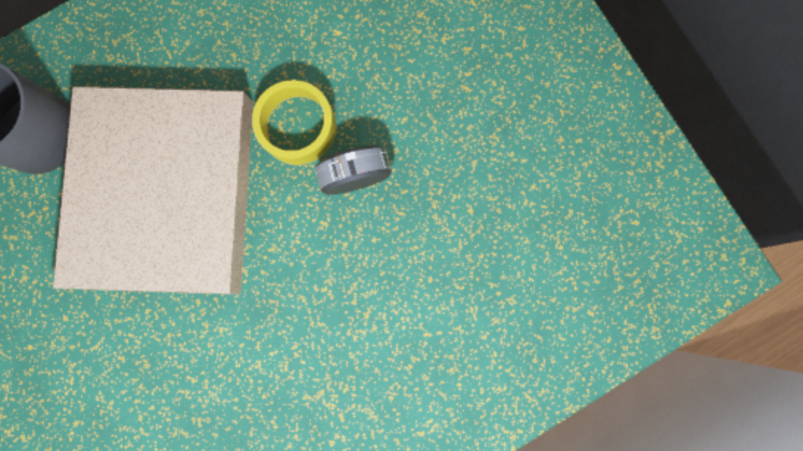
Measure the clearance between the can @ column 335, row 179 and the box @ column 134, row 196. 9 cm
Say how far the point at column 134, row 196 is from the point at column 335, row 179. 23 cm
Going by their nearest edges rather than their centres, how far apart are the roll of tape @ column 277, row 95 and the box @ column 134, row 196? 1 cm
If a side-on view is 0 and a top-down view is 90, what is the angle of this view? 84°
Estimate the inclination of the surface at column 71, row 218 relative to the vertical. 90°
